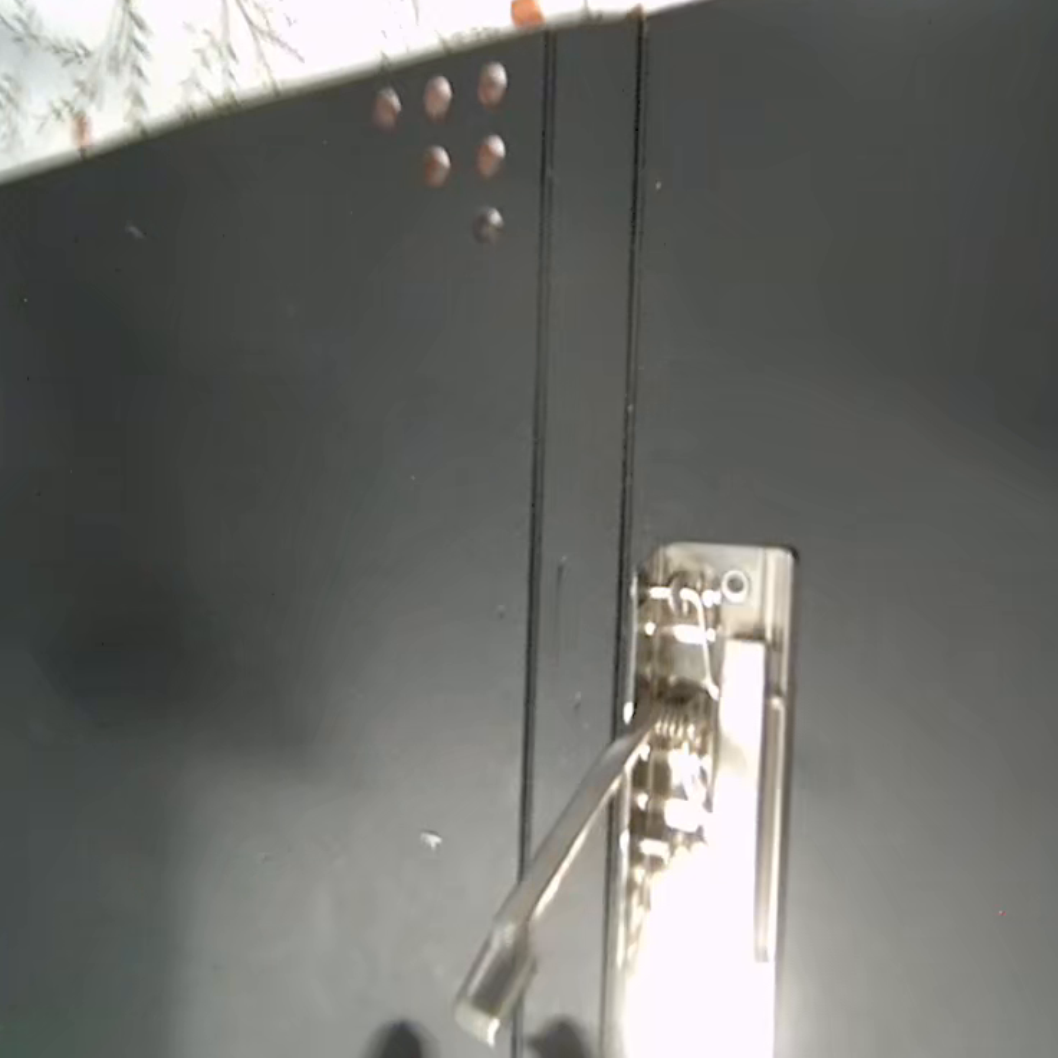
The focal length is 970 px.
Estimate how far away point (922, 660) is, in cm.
17.1
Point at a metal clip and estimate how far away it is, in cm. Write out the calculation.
Pixel: (683, 778)
Endpoints: (613, 1056), (641, 572)
Span in the image = sqrt((641 - 613)^2 + (1056 - 572)^2) = 485 px
Physical span: about 9.5 cm
Depth = focal length * physical span / span in the image = 970 * 9.5 / 485 = 19.0 cm
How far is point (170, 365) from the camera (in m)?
0.277
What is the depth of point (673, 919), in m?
0.195
